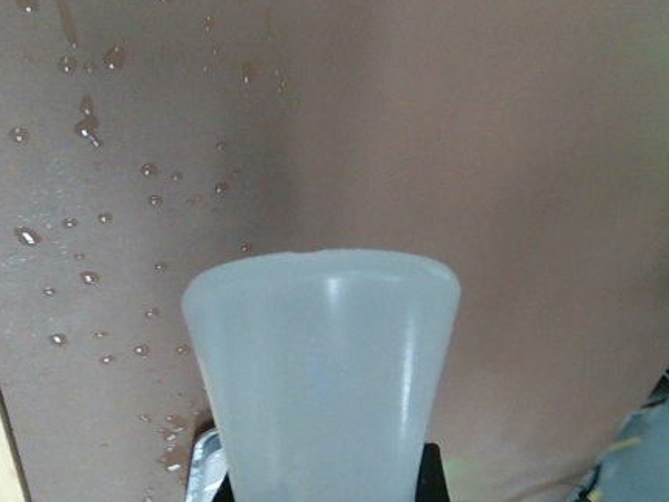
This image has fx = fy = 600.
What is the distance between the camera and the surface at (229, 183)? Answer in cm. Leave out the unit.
42.7
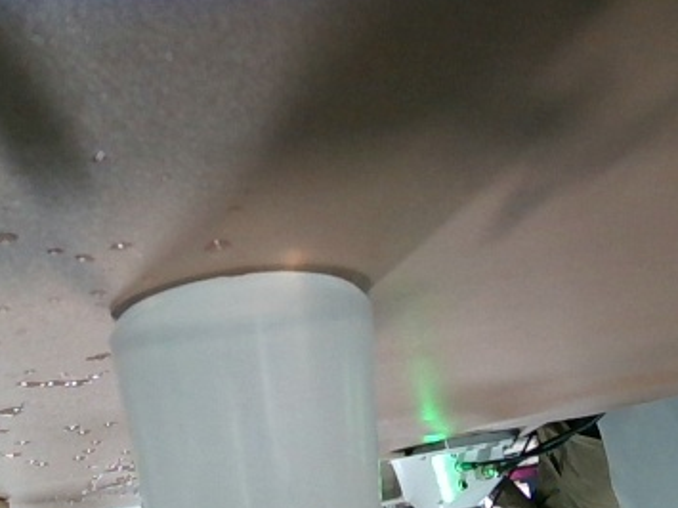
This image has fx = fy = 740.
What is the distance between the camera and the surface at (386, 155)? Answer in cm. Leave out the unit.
12.8
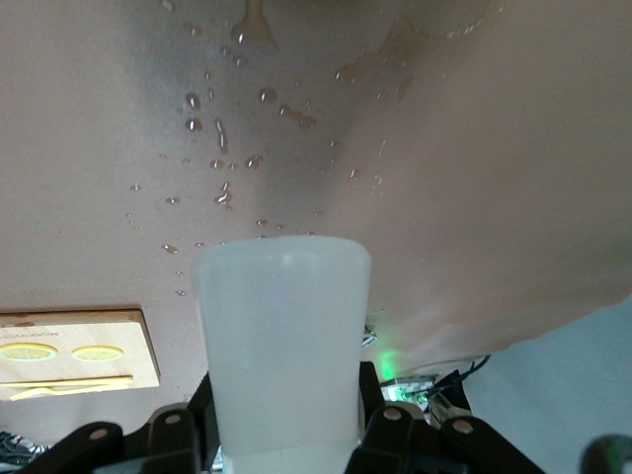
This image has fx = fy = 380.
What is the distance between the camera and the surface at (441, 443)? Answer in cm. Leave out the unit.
10.7
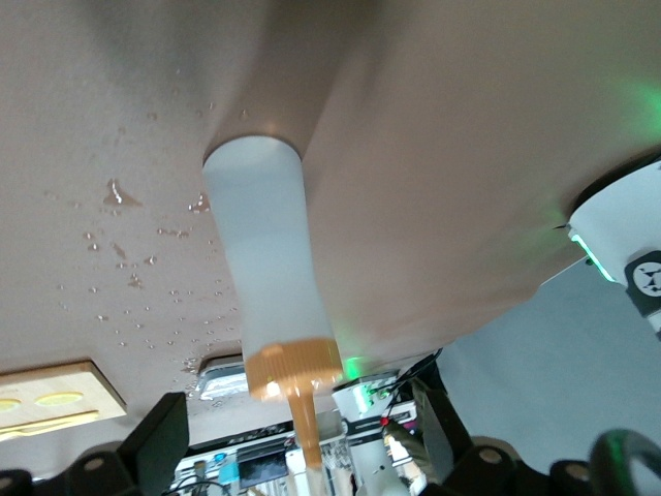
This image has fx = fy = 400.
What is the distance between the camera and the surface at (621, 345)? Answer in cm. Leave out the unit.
129.3
